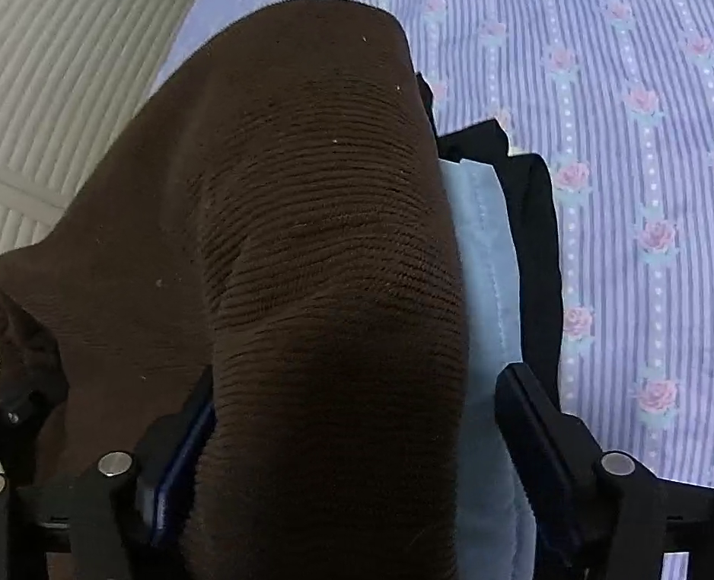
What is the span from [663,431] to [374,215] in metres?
0.22

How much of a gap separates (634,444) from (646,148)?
0.562 ft

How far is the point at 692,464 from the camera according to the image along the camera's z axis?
7.44 inches

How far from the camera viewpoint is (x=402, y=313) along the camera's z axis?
0.259 ft

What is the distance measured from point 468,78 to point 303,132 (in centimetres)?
27.4

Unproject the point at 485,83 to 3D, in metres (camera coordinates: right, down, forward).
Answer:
(0.092, -0.146, 0.305)

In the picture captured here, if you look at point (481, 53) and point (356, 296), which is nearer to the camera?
point (356, 296)

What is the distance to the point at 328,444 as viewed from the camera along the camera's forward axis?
0.246 ft

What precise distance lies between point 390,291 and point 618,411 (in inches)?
8.00

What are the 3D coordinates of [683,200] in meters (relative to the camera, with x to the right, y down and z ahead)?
(0.185, -0.046, 0.218)

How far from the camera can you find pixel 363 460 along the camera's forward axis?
7.6cm

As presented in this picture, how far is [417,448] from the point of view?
3.08 inches

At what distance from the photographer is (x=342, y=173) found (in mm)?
85

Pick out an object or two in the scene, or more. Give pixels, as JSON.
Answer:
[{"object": "light blue garment", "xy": [486, 296]}]

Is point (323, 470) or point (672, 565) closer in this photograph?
point (323, 470)

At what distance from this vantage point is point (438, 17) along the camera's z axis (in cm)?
34.2

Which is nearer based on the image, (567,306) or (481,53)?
(567,306)

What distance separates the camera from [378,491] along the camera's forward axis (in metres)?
0.07
